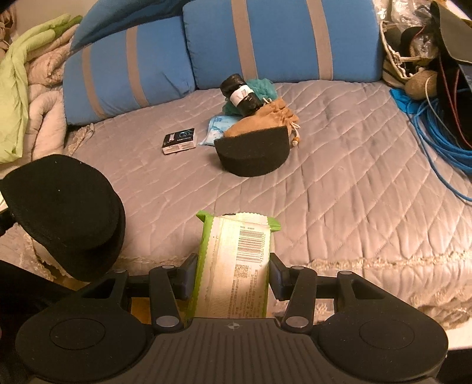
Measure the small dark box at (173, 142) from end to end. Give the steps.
True size ≈ 7.4 cm
Opposite edges: (161, 145), (196, 137)
Apparent size = √((196 − 161)² + (145 − 137)²) = 36 px
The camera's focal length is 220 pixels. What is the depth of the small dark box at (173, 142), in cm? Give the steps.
Depth = focal length × true size ÷ apparent size = 220 × 7.4 ÷ 36 = 45.2 cm
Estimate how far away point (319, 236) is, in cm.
25.6
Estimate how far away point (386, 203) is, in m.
0.251
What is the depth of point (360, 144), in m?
0.327
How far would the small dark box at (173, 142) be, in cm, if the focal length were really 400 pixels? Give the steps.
Depth = focal length × true size ÷ apparent size = 400 × 7.4 ÷ 36 = 82.2 cm
